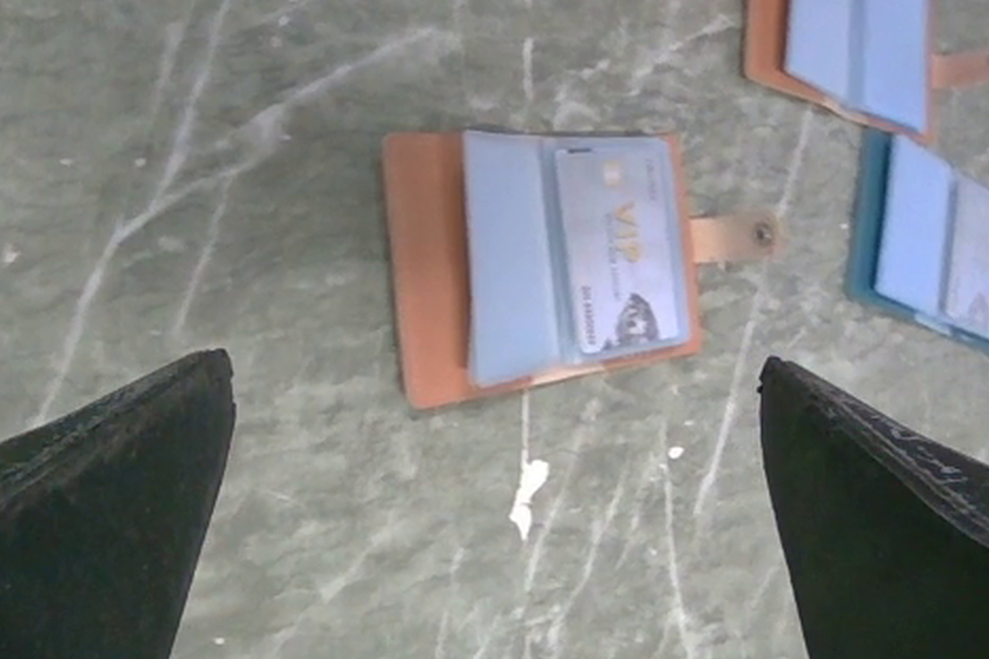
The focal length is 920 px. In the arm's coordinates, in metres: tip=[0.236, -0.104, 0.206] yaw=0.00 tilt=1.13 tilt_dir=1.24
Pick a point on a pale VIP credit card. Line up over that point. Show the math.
Pale VIP credit card: at (616, 199)
Spot straight below the gripper: (185, 378)
Offset right in the picture ≈ 0.173 m
Offset up in the picture ≈ 0.082 m
Picture right, in the arm's axes = (cos(yaw), sin(yaw)) = (cos(0.00), sin(0.00)) = (1.000, 0.000)
Picture up, in the arm's axes = (-sin(yaw), cos(yaw)) = (0.000, 1.000)
Move = offset right × picture right + offset up × picture up = 0.173 × (1.000, 0.000) + 0.082 × (0.000, 1.000) = (0.173, 0.082) m
Goal = tip + move = (0.236, -0.104) + (0.173, 0.082) = (0.409, -0.022) m
Distance to move = √(0.173² + 0.082²) = 0.191 m
Lined up already (within 0.02 m)? 0.191 ≥ 0.02, so no
